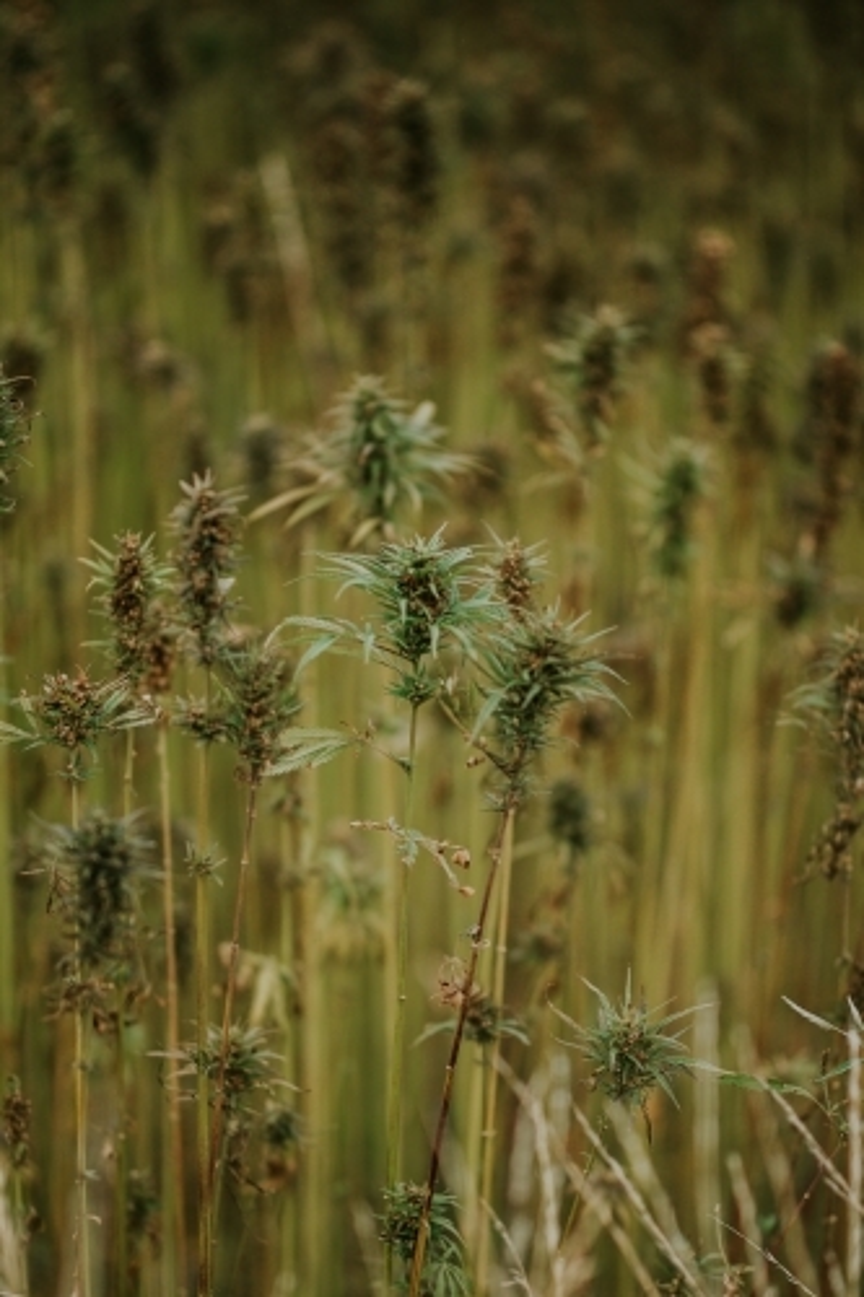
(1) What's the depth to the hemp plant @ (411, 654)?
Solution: around 1.19 meters
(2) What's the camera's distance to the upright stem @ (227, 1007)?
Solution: around 1.23 meters
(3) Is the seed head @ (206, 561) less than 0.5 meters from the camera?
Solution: no
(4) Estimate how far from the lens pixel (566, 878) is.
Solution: around 1.71 meters
